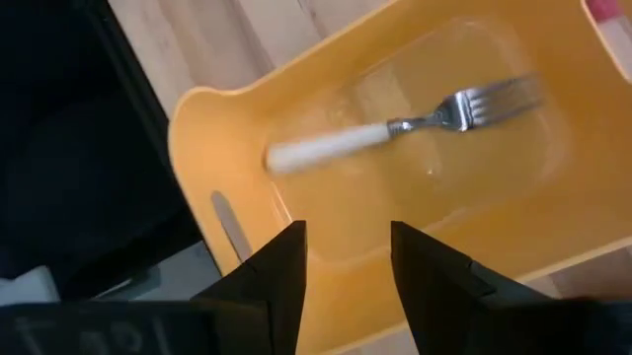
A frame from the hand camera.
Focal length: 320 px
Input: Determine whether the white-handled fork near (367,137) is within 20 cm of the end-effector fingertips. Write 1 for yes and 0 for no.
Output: 1
